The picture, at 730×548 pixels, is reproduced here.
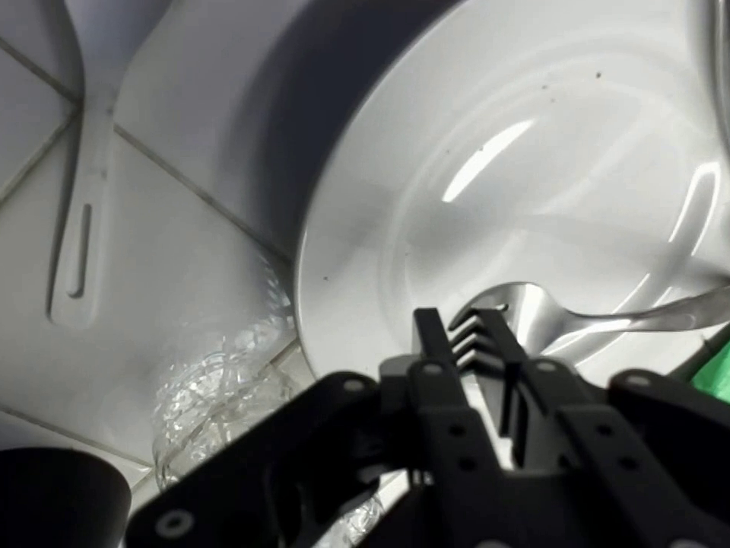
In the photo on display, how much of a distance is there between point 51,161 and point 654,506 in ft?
0.553

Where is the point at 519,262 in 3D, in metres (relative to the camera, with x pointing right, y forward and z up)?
(0.062, 0.226, 0.005)

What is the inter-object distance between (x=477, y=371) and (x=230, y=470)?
0.095 metres

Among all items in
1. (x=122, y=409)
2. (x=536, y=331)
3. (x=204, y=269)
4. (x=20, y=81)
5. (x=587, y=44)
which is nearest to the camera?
(x=20, y=81)

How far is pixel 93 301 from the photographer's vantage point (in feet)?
0.622

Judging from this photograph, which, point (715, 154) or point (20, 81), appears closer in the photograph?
point (20, 81)

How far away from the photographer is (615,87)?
19.4 cm

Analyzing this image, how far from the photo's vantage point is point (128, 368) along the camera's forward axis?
20.9 cm

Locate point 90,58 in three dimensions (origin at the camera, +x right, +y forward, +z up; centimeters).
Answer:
(-7.1, 14.4, 5.6)

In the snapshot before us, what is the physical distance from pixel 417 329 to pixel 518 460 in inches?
1.73

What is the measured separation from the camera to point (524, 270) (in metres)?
0.229

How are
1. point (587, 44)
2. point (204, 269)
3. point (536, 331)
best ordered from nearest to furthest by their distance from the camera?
point (587, 44) → point (204, 269) → point (536, 331)

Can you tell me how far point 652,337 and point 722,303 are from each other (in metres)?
0.036

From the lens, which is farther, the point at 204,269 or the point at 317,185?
the point at 204,269

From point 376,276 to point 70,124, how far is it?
10.7 centimetres

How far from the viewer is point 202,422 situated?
9.08 inches

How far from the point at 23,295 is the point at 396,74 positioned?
13.8 centimetres

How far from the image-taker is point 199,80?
6.36 inches

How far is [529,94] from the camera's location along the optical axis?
0.605ft

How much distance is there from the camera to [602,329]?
9.93 inches

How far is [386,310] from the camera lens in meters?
0.214

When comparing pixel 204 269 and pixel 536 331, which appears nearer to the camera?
pixel 204 269

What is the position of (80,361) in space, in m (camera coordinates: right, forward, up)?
(-0.103, 0.201, -0.032)
